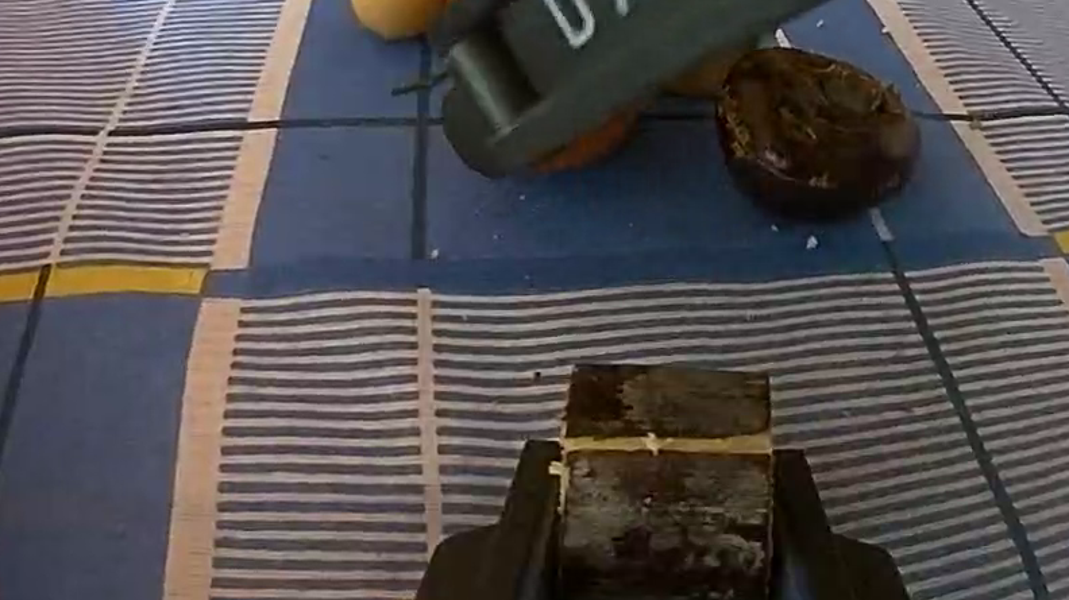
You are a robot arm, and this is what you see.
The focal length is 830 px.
Width-wise, the dark round fruit at (818, 139) comes in at 0.043 metres.
